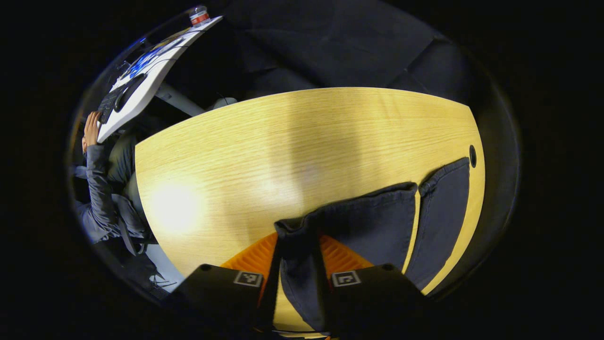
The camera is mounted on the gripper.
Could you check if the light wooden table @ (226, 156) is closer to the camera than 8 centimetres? No
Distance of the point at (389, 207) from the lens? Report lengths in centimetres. 14.1 centimetres
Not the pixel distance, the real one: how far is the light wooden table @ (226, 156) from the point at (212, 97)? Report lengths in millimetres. 944 millimetres
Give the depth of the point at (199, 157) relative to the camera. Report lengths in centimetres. 13.3 centimetres
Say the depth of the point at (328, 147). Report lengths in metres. 0.138 metres
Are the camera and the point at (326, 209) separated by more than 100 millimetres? Yes
